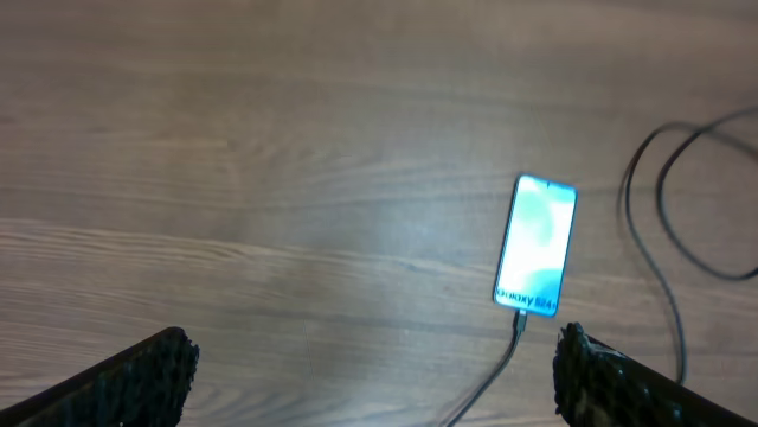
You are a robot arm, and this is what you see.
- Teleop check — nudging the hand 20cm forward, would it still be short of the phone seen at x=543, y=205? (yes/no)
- Yes
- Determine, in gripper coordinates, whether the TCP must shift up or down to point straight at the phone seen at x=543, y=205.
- Down
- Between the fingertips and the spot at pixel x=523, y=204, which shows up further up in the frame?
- The spot at pixel x=523, y=204
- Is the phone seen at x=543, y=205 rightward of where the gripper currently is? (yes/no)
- Yes
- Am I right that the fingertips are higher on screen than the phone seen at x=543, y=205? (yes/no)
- No
